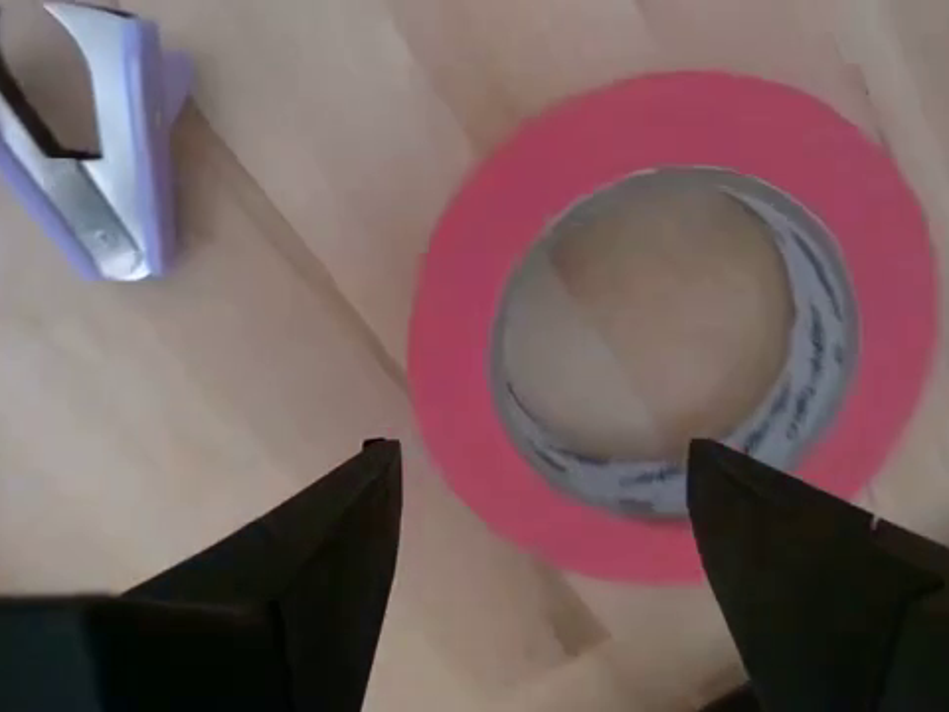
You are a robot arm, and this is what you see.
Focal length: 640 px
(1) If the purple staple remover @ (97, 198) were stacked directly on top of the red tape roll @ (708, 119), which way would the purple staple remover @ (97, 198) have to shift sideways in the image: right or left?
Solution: right
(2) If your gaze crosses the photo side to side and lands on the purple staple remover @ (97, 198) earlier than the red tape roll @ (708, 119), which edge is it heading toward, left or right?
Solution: right
